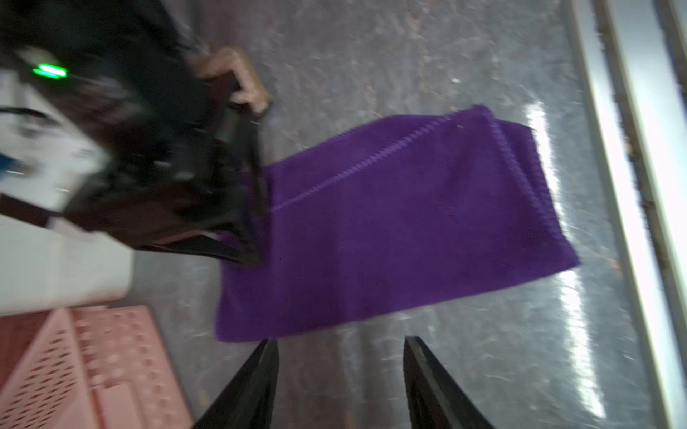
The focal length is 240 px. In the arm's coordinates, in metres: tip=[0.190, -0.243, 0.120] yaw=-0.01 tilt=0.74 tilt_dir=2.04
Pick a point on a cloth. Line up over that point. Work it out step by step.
Cloth: pixel (390, 230)
Going straight down, the gripper lands at: (394, 301)
Offset right in the image ≈ -0.001 m
Offset up in the image ≈ 0.054 m
Image right, in the arm's axes = (cos(yaw), sin(yaw)) = (cos(-0.01), sin(-0.01)) = (1.000, -0.010)
Image up, in the arm's axes = (-sin(yaw), cos(yaw)) = (0.010, 1.000)
Move = offset right * image right + offset up * image up = -0.001 * (1.000, -0.010) + 0.054 * (0.010, 1.000) = (0.000, 0.054) m
Target = tip + move = (0.190, -0.243) + (0.000, 0.054) = (0.190, -0.189) m
Length of the move = sqrt(0.000^2 + 0.054^2) = 0.054 m
Lined up before the move (within 0.02 m)? 0.054 >= 0.02, so no
